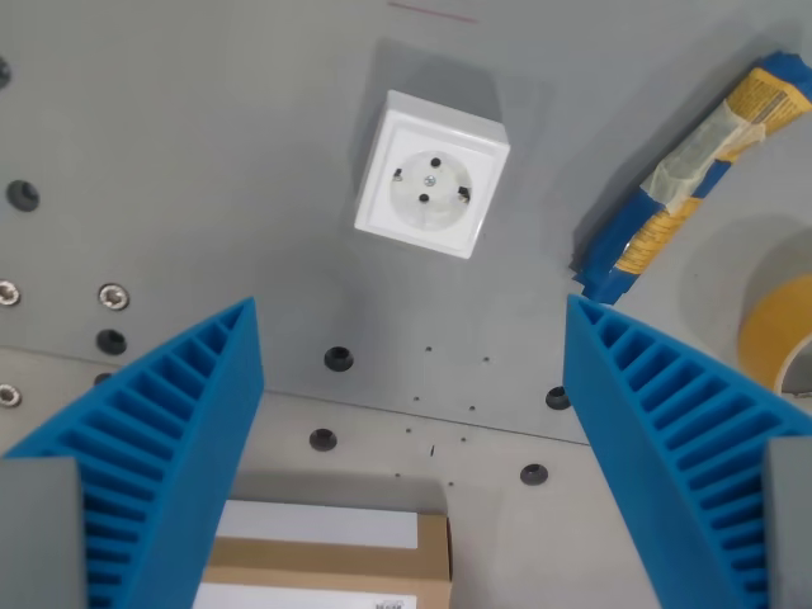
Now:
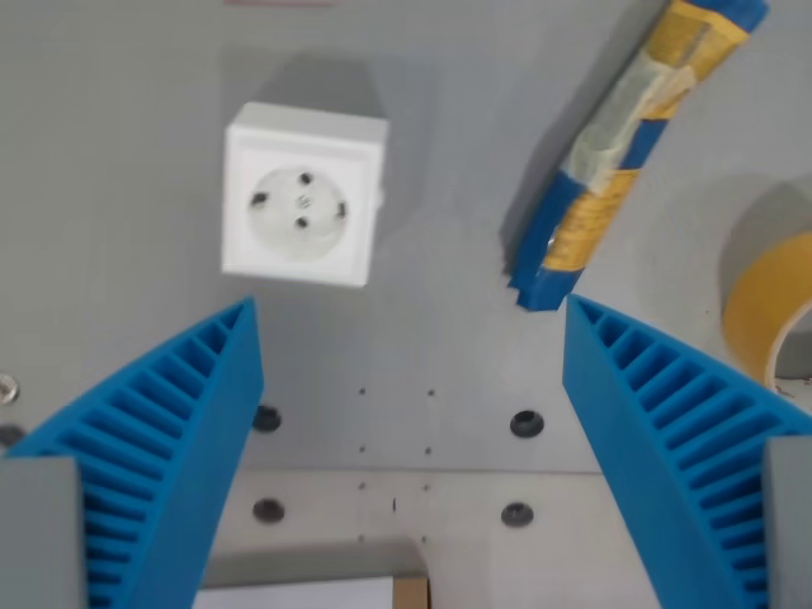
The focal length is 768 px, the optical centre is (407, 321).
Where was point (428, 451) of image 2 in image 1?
[472, 408]
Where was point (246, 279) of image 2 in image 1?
[353, 238]
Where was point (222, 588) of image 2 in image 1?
[267, 502]
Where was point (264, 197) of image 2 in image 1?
[399, 172]
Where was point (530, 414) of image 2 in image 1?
[562, 390]
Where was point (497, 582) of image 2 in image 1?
[504, 531]
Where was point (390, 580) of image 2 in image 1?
[414, 515]
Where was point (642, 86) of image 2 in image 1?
[723, 133]
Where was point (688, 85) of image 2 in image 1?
[758, 138]
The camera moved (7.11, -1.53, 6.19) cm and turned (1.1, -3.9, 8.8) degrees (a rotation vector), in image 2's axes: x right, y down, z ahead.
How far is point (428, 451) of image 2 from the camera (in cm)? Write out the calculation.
In image 1: (472, 408)
Lens distortion: small
With the camera's turn undone = (472, 408) rotated by (-1.1, 3.9, -8.8) degrees = (539, 409)
Shift in x = 539 - 428 = 111 px
Pixels from centre = 539 - 407 = 132 px
Depth = (focal length * move right - pixels from centre * move ahead) / shift = (768 * 7.11 - 132 * 6.19) / 111 = (5460.48 - 817.08) / 111 = 4643.4 / 111 = 41.8 cm
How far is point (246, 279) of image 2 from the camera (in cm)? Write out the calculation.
In image 1: (353, 238)
Lens distortion: small
With the camera's turn undone = (353, 238) rotated by (-1.1, 3.9, -8.8) degrees = (394, 258)
Shift in x = 394 - 246 = 148 px
Pixels from centre = 394 - 407 = -13 px
Depth = (focal length * move right - pixels from centre * move ahead) / shift = (768 * 7.11 - (-13) * 6.19) / 148 = (5460.48 - (-80.47)) / 148 = 5540.95 / 148 = 37.4 cm
